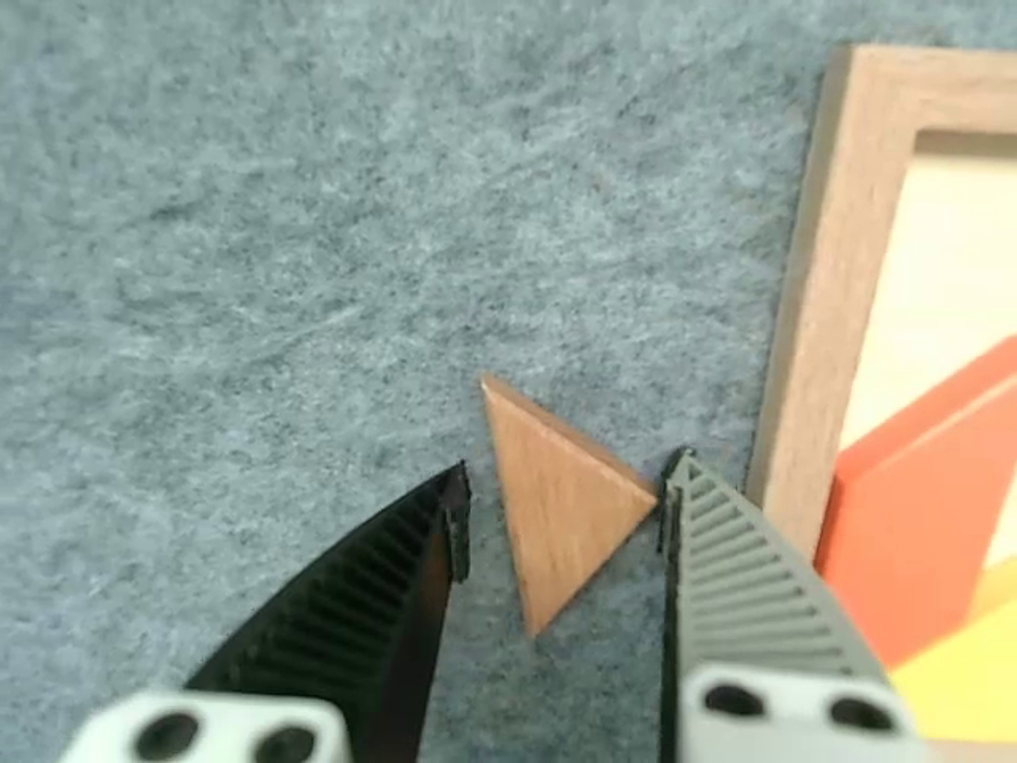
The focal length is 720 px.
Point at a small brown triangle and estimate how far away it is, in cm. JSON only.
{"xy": [564, 517], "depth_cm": 11.7}
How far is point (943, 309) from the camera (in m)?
0.108
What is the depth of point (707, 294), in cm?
11.2
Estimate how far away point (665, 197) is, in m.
0.107
